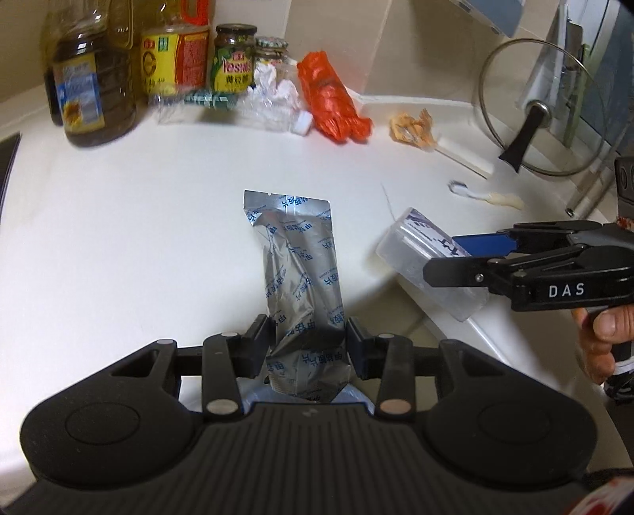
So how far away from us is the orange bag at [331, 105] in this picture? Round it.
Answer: 35 centimeters.
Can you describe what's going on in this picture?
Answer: A black gripper is at a printed foil packet over a pale counter, while another hand-held gripper on the right holds a clear plastic box, with bottles, jars and crumpled plastic along the wall.
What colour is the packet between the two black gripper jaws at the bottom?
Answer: Silver with blue print
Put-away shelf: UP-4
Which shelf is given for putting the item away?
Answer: The put-away shelf is UP-4.
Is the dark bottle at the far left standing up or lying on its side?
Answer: Standing up
